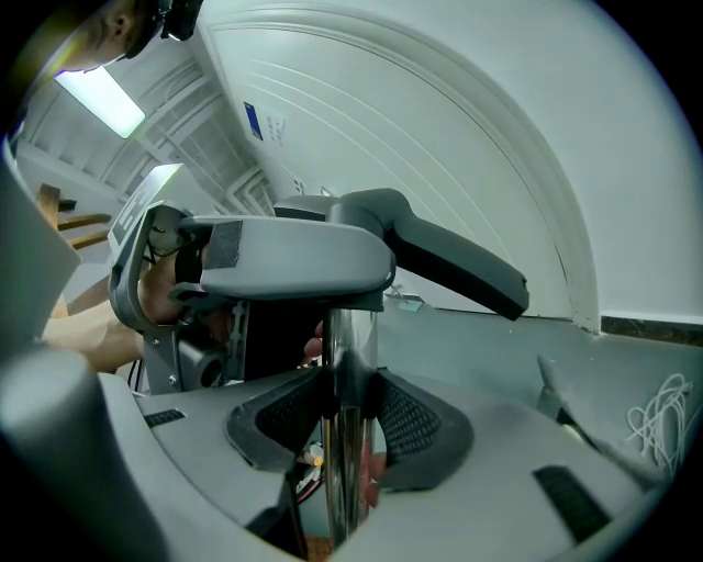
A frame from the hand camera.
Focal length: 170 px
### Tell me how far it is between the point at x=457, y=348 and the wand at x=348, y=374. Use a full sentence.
The vector from the point at x=457, y=348 to the wand at x=348, y=374 has a length of 937 mm.

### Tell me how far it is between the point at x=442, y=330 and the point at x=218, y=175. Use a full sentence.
The vector from the point at x=442, y=330 to the point at x=218, y=175 has a length of 2599 mm.

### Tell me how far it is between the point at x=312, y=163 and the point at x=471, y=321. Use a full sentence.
The vector from the point at x=312, y=163 to the point at x=471, y=321 has a length of 1253 mm.

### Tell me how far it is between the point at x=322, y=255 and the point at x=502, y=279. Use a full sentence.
The vector from the point at x=322, y=255 to the point at x=502, y=279 has a length of 143 mm.

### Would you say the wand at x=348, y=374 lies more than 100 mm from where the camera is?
No.

